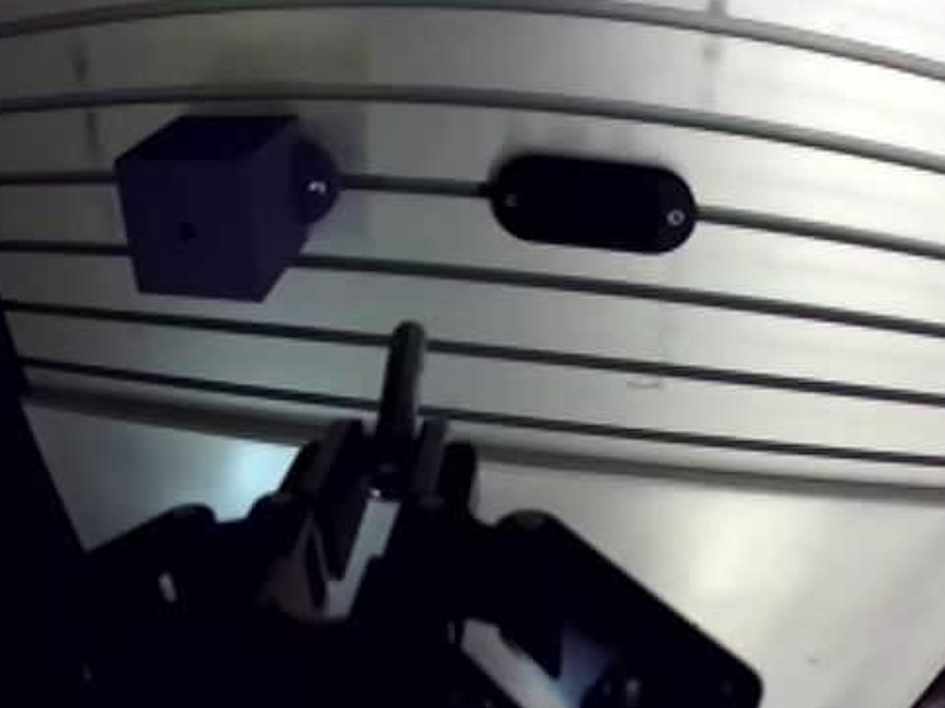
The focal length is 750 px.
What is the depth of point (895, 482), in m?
0.47
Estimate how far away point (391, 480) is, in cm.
16.5
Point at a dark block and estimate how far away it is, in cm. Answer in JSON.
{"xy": [225, 180], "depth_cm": 31.2}
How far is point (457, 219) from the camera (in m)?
0.39
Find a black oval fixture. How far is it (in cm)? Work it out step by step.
Position in the image: (584, 203)
Endpoints: (490, 193), (694, 214)
Size in pixels = √((694 − 490)² + (214 − 193)²) = 205 px
True size ≈ 10.3 cm
Depth = focal length × true size ÷ size in pixels = 750 × 10.3 ÷ 205 = 37.7 cm
